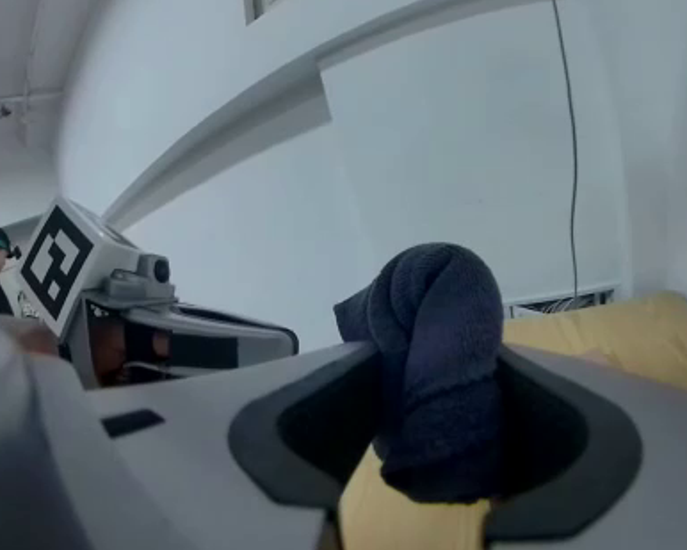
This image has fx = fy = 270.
In this image, the depth of the point at 474,155 is roughly 52.7 cm.
Measured point to point, the point at 187,212 and the point at 524,84 are 162.1 cm apart.
The point at 328,15 sits deeper in the scene than the point at 278,376, by 41.1 cm.
The point at 524,84 is farther from the camera than the point at 415,372 by 29.9 cm.
From the viewpoint of this photo, the point at 210,335 is 16.3 cm away.
Straight-line distance, the point at 210,335 to the point at 278,376: 9.5 cm.
From the lens, the point at 187,212 is about 143.9 cm away.
